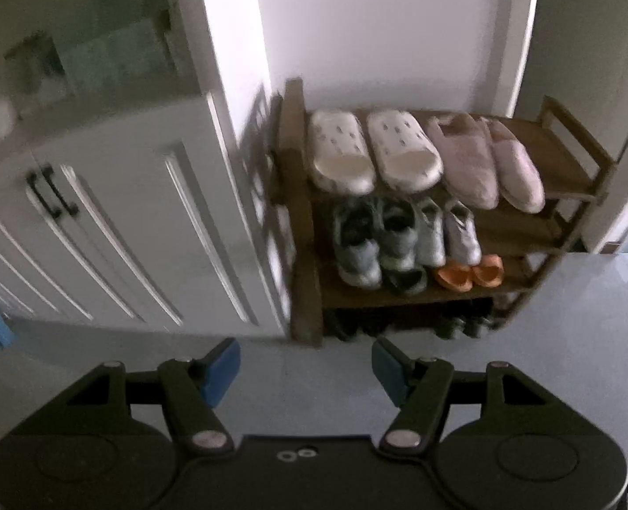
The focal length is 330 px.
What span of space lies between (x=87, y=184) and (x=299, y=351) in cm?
79.8

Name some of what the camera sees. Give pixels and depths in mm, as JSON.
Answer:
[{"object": "white panelled cabinet", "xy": [106, 240], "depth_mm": 623}, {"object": "wooden shoe rack", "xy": [300, 240], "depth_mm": 600}]

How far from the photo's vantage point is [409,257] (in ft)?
2.070

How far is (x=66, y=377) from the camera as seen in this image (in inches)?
38.16

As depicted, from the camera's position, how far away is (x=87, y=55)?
440mm

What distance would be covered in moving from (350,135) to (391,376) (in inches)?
17.69

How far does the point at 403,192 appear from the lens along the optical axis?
49.3 cm

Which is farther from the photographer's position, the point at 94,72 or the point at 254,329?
the point at 254,329

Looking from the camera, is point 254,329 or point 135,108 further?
point 254,329

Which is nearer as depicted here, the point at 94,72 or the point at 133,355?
the point at 94,72

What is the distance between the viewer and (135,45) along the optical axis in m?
0.449

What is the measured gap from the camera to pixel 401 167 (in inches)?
18.90

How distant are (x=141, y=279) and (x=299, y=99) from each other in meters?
0.580

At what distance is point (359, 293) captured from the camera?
829 mm

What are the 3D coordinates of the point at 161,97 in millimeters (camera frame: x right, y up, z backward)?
(-226, 236, -405)

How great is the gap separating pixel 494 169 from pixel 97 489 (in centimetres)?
59.8

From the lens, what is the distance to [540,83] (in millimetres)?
1030

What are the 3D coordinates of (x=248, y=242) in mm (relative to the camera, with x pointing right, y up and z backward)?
(-130, 26, -635)
